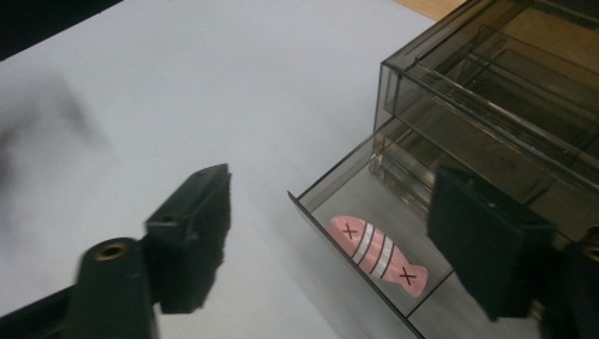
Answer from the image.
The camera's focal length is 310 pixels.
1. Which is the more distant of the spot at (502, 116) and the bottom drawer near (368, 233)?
bottom drawer near (368, 233)
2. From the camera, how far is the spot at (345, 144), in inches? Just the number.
9.7
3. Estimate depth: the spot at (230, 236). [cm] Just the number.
22.0
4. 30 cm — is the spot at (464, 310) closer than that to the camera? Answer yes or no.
yes
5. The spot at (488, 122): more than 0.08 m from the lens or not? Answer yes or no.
yes
